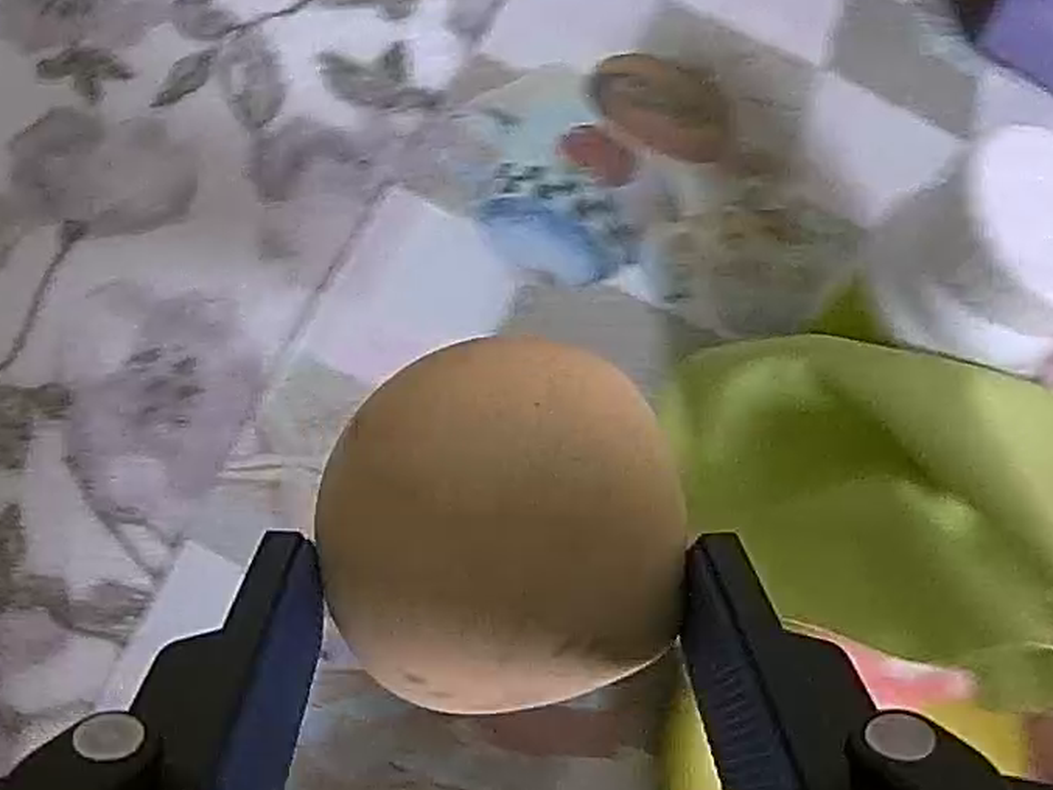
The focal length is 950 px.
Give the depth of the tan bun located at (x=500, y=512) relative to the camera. 11.0 centimeters.
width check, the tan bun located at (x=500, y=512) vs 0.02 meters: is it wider Yes.
